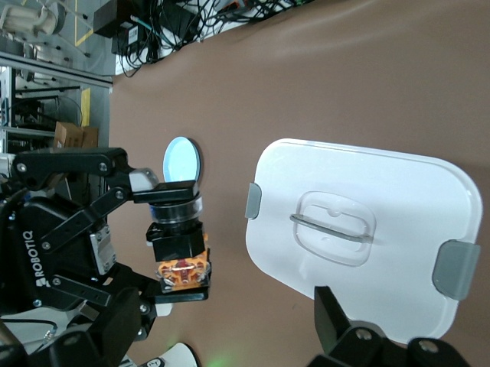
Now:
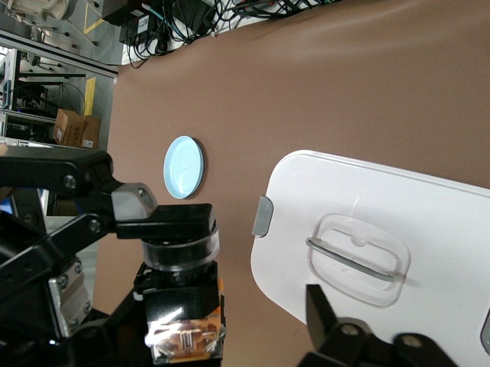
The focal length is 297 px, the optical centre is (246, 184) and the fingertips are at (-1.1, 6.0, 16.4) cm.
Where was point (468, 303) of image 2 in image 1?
[421, 252]
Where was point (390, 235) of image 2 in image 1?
[358, 204]
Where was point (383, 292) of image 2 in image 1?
[357, 253]
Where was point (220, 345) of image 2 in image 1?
[208, 278]
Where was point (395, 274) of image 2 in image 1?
[364, 236]
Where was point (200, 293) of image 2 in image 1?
[191, 239]
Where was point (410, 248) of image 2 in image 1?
[375, 213]
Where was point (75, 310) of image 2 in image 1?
[107, 257]
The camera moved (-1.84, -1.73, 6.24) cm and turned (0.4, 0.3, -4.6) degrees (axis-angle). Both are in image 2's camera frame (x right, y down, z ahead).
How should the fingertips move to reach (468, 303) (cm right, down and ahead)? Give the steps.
Same point in image 1: (421, 252)
Lens distortion: small
Without the rotation = (421, 252) rotated by (-0.4, -0.3, 4.6) degrees = (413, 268)
Disparity in x = 413 - 468 = -55 px
Pixels from centre = 413 - 246 = 167 px
Depth = (focal length * move right - pixels from centre * move ahead) / disparity = (297 * (-1.84) - 167 * 6.24) / (-55) = (-546.48 - 1042.08) / (-55) = -1588.56 / (-55) = 28.9 cm
Right of the camera: about 21.8 cm
Down from the camera: about 11.7 cm
From the fingertips = (right, down, depth) - fingertips = (21.8, 11.7, 28.9) - (-1.1, 6.0, 16.4) = (22.9, 5.7, 12.5) cm
Would closing now pinch that exact spot? no
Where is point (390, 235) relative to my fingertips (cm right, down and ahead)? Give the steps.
Same point in image 1: (358, 204)
Lens distortion: small
Without the rotation = (358, 204) rotated by (-0.4, -0.3, 4.6) degrees = (354, 215)
Disparity in x = 354 - 390 = -36 px
Pixels from centre = 354 - 246 = 108 px
Depth = (focal length * move right - pixels from centre * move ahead) / disparity = (297 * (-1.84) - 108 * 6.24) / (-36) = (-546.48 - 673.92) / (-36) = -1220.4 / (-36) = 33.9 cm
Right of the camera = (x - centre x) * depth / focal length = (390 - 246) * 33.9 / 297 = 16.4 cm
Down from the camera = (y - centre y) * depth / focal length = (235 - 184) * 33.9 / 297 = 5.8 cm
From the fingertips = (right, down, depth) - fingertips = (16.4, 5.8, 33.9) - (-1.1, 6.0, 16.4) = (17.5, -0.2, 17.5) cm
Would closing now pinch that exact spot? no
